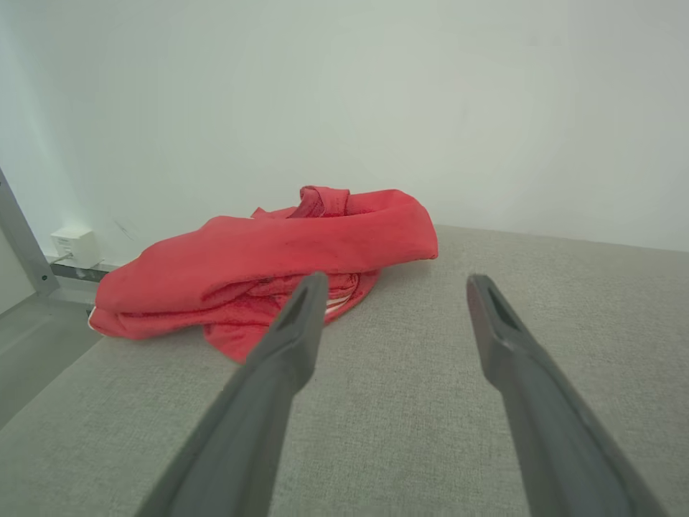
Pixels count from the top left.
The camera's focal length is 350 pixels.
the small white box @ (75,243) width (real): 3.9 inches.
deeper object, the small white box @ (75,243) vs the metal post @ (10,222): The small white box.
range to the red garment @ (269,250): 10.5 inches.
